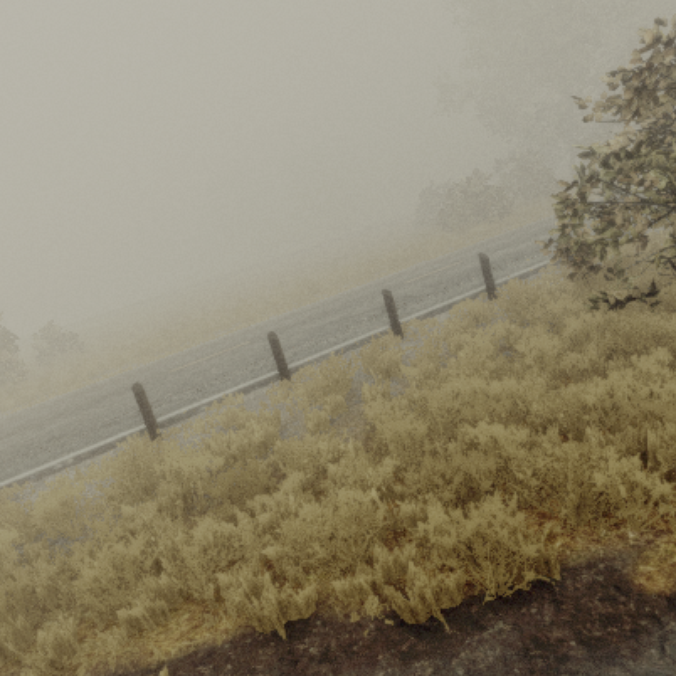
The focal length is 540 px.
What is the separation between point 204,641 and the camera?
166 inches

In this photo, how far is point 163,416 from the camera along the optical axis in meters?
9.79

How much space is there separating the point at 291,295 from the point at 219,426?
49.1ft

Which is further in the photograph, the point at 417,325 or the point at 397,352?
the point at 417,325

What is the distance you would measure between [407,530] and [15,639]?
370 centimetres

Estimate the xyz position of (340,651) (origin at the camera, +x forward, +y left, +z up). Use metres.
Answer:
(3.80, -0.01, -2.24)

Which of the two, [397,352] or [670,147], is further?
[397,352]

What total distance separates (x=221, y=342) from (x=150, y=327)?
13.3 m

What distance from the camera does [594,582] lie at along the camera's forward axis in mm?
3864

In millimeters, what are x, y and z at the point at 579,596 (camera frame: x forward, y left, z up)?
(3783, -1629, -1766)

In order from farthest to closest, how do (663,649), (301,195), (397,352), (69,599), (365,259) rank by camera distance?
(301,195)
(365,259)
(397,352)
(69,599)
(663,649)

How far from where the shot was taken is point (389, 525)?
16.8 feet

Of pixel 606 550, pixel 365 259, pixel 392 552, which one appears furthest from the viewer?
pixel 365 259

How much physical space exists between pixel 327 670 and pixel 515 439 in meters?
2.64

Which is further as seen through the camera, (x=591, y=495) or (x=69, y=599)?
(x=69, y=599)

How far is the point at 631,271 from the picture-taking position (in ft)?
33.1

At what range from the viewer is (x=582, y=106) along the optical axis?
7.50 meters

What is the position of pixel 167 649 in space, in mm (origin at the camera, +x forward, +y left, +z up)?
(4215, 1393, -2532)

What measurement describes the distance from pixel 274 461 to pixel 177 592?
222cm

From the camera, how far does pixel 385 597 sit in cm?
420

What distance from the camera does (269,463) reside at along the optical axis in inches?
264

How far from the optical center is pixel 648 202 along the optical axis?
25.7 feet
